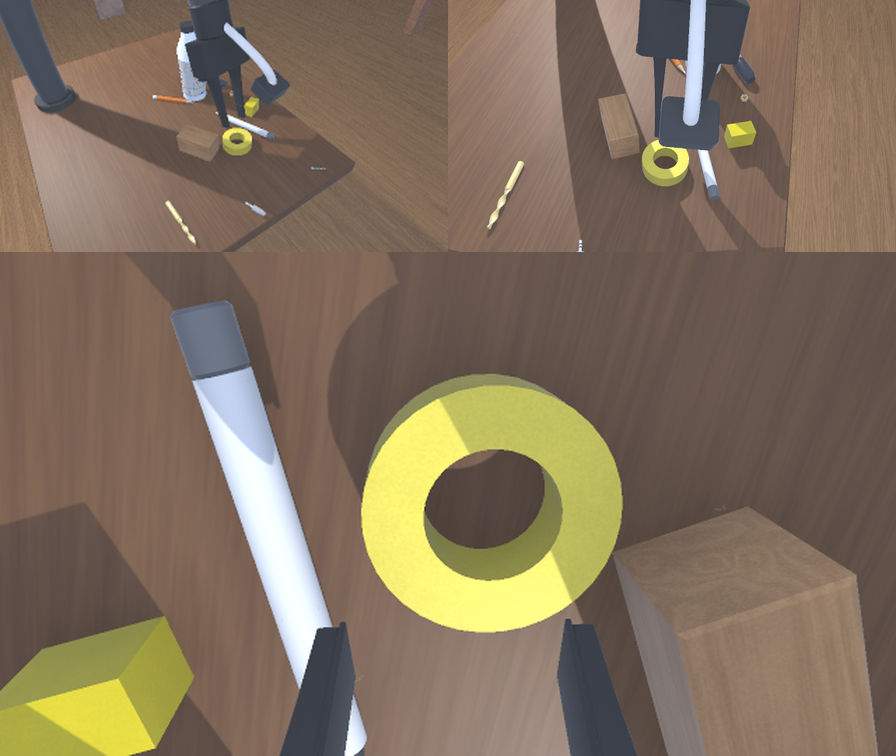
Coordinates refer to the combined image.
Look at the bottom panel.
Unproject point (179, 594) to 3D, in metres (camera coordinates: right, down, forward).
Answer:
(-0.071, 0.024, 0.161)

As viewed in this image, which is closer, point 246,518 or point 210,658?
point 246,518

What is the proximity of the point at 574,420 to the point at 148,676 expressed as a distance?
118 millimetres

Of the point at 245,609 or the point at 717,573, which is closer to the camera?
the point at 717,573

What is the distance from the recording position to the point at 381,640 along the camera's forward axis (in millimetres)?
170

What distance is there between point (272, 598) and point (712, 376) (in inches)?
4.80

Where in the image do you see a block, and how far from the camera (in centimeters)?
[749,641], 12.6 centimeters

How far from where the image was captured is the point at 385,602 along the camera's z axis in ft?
0.546

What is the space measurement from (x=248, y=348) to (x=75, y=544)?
0.068 meters

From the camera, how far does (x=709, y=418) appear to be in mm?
155

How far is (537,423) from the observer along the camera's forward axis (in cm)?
13.3

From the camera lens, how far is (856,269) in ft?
0.478

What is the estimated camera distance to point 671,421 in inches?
6.10

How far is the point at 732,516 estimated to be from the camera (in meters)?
0.161

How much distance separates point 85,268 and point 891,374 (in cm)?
19.3

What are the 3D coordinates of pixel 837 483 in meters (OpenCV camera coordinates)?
(0.104, -0.005, 0.164)

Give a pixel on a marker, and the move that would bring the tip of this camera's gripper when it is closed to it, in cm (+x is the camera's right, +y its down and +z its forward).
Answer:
(256, 481), offset (-4.5, -3.3, 1.9)

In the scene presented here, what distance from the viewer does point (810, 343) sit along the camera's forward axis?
15.1 cm

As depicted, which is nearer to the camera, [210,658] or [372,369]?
[372,369]
